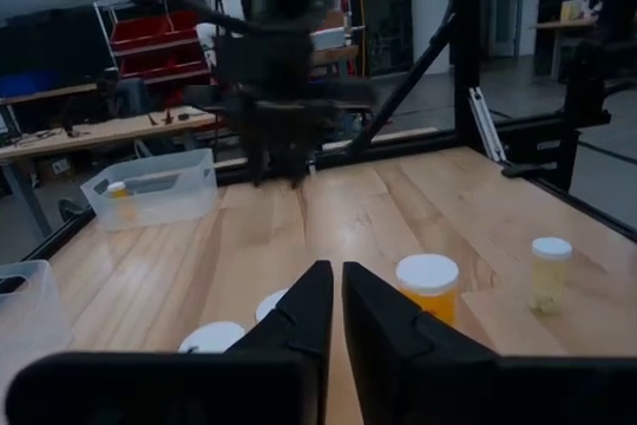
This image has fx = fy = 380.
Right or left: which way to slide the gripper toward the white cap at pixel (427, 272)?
Right
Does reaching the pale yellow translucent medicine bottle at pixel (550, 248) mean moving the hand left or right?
Right
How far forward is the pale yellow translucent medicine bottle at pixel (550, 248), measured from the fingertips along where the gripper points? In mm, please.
177 mm
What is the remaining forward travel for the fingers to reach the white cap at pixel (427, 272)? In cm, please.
15.9 cm
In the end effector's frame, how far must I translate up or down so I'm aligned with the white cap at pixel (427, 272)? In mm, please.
82 mm down
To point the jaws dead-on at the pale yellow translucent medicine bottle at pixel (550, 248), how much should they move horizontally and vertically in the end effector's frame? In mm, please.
180 mm right and 71 mm down
